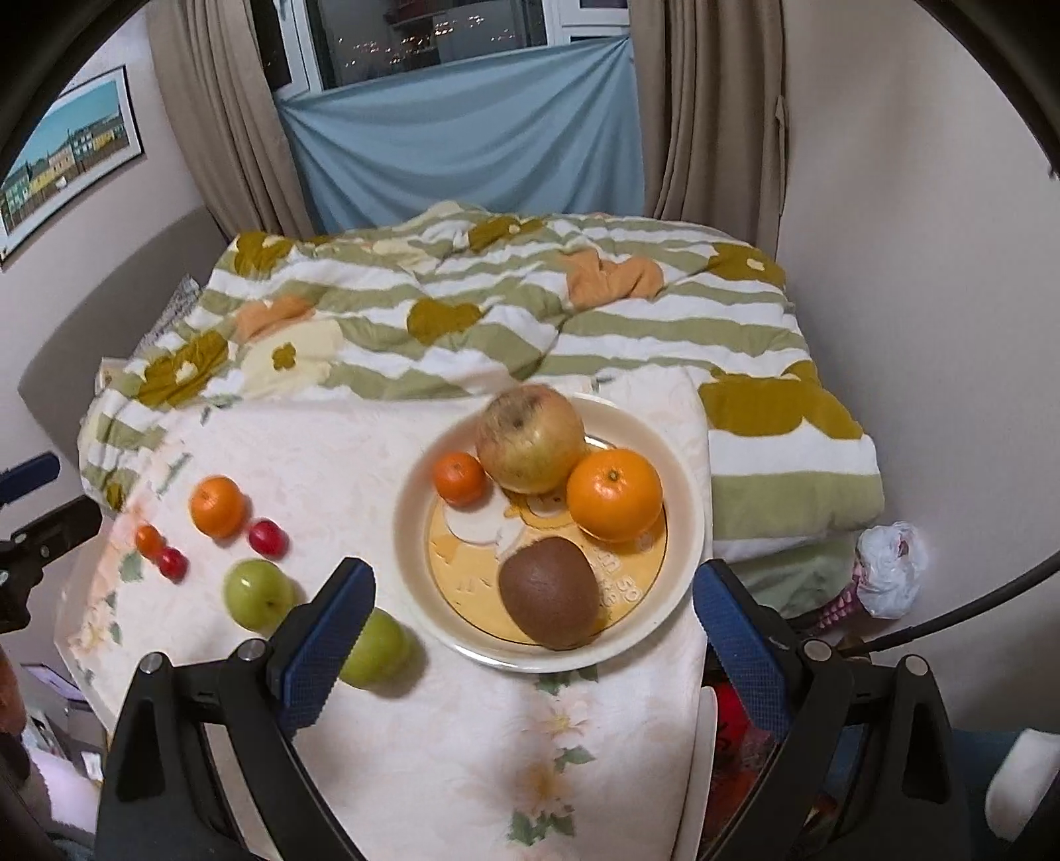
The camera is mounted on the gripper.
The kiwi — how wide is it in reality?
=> 4.9 cm.
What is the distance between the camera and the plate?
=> 29.3 cm.
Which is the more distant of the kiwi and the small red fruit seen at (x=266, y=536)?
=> The small red fruit.
